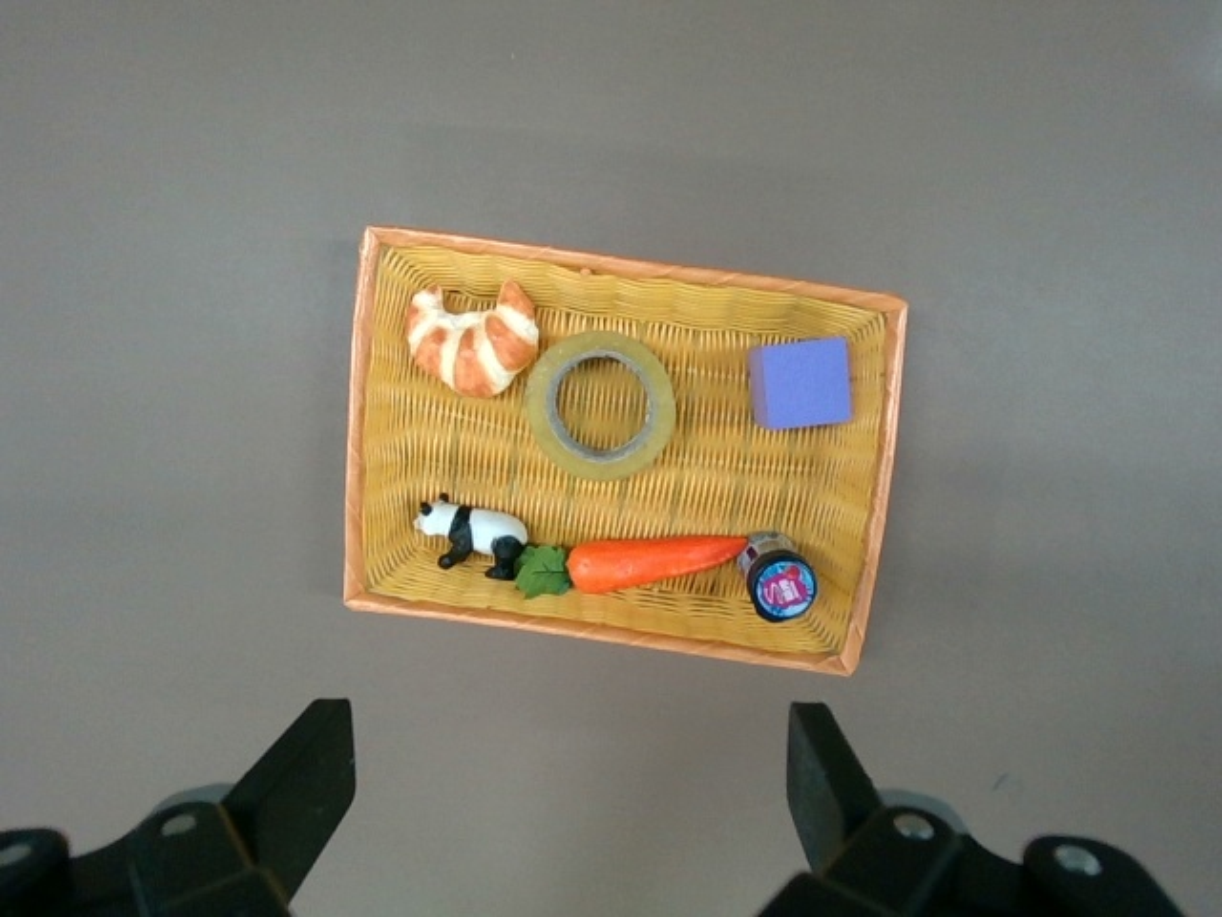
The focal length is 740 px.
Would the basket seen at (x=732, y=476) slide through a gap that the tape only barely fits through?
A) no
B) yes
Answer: A)
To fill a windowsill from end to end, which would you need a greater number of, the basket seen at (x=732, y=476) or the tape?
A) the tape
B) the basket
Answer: A)
